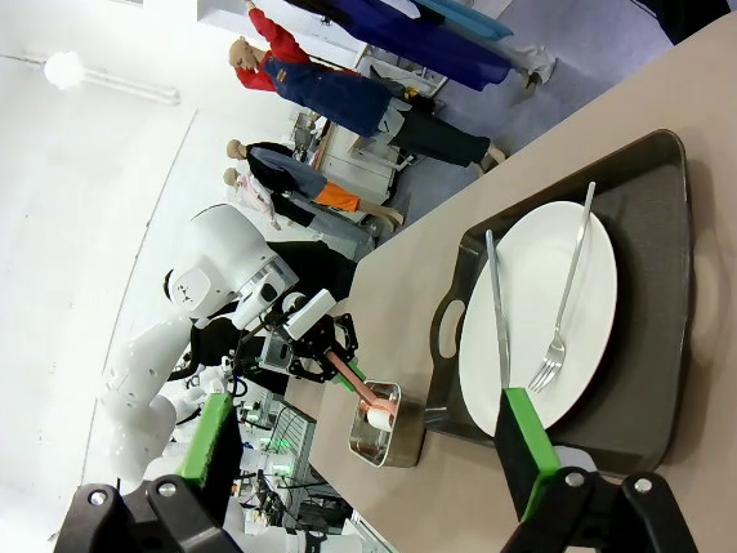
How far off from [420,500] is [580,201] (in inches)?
17.35

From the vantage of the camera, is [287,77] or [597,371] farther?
[287,77]

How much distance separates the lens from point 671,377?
0.297m

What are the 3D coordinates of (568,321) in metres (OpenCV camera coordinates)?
(0.192, 0.043, 0.420)

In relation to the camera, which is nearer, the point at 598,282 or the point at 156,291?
the point at 598,282

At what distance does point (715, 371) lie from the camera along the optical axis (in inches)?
10.40

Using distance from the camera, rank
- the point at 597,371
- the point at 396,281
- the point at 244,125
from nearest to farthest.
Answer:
the point at 597,371
the point at 396,281
the point at 244,125

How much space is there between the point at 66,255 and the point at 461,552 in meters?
4.998

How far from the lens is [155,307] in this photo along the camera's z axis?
14.784 ft

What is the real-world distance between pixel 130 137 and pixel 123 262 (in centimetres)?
138.8

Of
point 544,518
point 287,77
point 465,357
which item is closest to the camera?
point 544,518

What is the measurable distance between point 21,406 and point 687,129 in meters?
5.500

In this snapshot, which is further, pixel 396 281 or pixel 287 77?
pixel 287 77

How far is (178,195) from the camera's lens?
4697mm

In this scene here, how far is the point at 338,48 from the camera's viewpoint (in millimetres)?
3636

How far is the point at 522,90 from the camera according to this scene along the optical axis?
2.356 m

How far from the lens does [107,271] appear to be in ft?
14.251

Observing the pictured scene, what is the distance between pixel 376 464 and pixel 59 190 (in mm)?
5040

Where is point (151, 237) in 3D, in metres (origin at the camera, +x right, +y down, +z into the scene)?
(-2.279, -0.404, 4.553)

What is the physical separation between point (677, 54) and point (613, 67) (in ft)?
5.196

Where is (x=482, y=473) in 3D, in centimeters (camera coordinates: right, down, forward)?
(12.9, 22.4, 49.0)

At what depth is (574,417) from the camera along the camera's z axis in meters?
0.388

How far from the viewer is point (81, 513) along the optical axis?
0.076 meters
